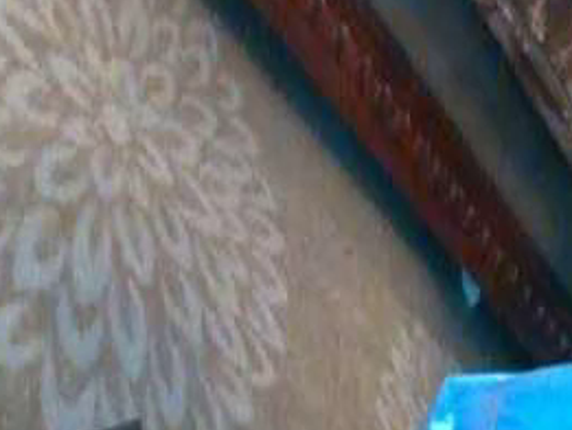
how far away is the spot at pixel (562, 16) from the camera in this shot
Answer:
63.7 centimeters
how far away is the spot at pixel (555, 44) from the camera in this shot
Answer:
65.0 centimeters
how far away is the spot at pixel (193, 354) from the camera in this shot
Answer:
57.7 centimeters
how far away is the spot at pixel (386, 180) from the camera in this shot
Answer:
104.7 centimeters
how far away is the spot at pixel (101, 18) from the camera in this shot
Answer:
63.1 centimeters
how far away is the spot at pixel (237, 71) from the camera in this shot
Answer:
80.6 centimeters
